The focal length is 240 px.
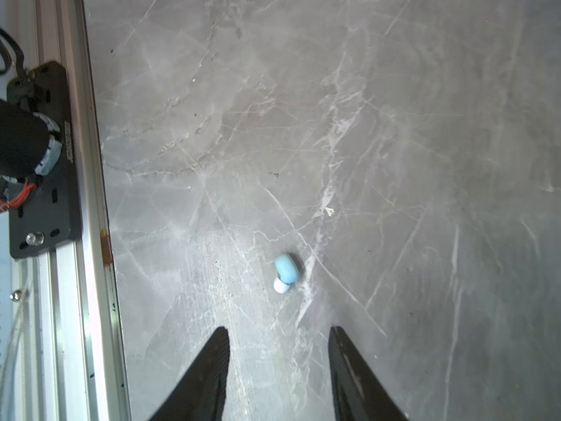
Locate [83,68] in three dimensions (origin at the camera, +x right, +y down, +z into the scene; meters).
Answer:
(-0.223, -0.151, 0.261)

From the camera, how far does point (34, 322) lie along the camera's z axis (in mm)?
217

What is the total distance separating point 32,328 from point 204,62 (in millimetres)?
285

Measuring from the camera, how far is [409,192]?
0.600 feet

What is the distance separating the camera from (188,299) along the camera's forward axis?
197 millimetres

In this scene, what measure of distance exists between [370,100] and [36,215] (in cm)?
32.9

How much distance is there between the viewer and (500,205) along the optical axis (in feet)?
0.563

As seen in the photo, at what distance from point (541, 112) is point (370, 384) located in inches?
9.19

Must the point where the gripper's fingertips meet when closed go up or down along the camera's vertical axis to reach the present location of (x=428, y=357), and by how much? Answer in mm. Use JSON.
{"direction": "down", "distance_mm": 45}

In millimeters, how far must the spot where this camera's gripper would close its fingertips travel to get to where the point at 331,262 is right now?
97

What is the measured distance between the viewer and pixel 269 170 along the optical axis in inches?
8.05

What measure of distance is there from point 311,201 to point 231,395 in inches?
5.92

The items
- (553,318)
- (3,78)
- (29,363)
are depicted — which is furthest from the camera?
(3,78)

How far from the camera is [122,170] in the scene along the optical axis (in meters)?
0.230

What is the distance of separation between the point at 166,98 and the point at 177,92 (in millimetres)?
14

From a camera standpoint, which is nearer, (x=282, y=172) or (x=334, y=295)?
(x=334, y=295)

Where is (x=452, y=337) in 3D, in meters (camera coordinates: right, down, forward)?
(0.116, 0.080, 0.163)

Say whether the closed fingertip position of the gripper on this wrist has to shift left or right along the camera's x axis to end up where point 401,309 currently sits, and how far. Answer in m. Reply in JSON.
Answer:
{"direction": "right", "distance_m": 0.088}

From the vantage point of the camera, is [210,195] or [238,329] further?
[210,195]

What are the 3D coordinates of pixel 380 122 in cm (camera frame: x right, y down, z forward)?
(8.3, -6.8, 19.5)

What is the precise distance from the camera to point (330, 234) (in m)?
0.187

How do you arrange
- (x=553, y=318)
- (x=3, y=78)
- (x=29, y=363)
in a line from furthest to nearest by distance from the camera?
1. (x=3, y=78)
2. (x=29, y=363)
3. (x=553, y=318)

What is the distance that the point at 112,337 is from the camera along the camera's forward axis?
0.207 m

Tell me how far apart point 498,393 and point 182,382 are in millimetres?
198

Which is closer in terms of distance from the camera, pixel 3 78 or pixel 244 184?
pixel 244 184

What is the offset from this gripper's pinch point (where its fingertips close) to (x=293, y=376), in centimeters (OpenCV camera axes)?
(1.1, 6.5, 7.9)

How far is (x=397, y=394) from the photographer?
16.3 centimetres
